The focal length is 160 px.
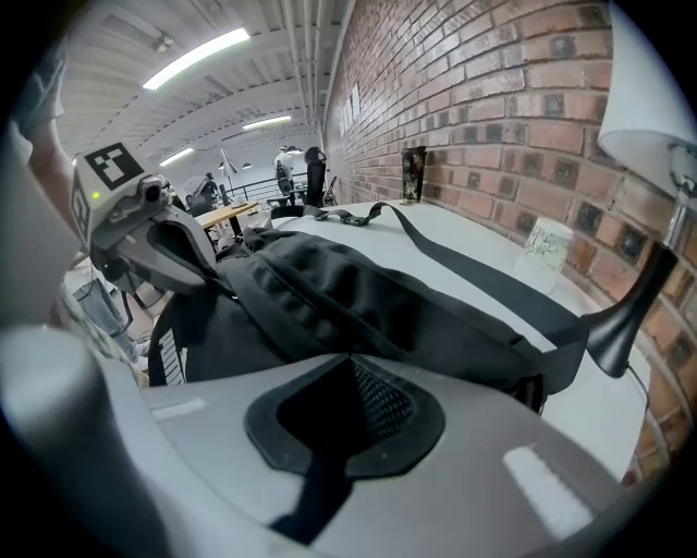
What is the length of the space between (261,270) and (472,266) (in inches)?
10.01

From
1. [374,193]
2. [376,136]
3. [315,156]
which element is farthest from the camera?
[315,156]

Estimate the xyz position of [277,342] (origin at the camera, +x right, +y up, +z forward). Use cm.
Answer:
(-5.4, -5.1, 11.0)

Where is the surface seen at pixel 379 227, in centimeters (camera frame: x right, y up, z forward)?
(6.4, 10.5, 35.4)

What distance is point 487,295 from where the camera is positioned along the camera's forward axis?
157 millimetres

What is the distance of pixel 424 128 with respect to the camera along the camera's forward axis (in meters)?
0.449

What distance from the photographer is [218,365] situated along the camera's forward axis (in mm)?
99

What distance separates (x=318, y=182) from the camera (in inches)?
57.84

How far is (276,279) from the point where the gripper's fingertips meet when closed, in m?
0.081

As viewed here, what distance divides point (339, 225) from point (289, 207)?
0.213m

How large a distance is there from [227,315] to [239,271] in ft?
0.150

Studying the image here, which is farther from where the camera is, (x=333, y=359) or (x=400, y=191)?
(x=400, y=191)

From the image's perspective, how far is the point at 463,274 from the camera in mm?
193

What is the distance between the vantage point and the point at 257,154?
3378mm

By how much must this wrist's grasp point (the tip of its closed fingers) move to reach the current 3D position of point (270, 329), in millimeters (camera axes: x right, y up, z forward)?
(-54, 11, 7)

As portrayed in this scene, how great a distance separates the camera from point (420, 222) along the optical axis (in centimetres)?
37.6

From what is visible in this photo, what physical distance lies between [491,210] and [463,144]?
8.09 inches

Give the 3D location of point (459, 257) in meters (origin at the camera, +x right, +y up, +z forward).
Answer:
(0.157, 0.024, 0.213)

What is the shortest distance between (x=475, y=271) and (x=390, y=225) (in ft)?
0.717

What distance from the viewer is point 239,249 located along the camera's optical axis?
0.800ft

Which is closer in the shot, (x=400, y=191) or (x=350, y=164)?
(x=400, y=191)

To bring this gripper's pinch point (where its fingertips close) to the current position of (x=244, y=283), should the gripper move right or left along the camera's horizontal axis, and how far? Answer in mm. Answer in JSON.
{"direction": "left", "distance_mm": 91}

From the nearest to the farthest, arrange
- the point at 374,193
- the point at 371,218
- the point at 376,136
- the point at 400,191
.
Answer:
the point at 371,218 → the point at 400,191 → the point at 376,136 → the point at 374,193

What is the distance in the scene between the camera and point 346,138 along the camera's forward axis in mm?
1698

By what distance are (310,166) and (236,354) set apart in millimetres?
1674

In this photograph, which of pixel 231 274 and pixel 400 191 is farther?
pixel 400 191
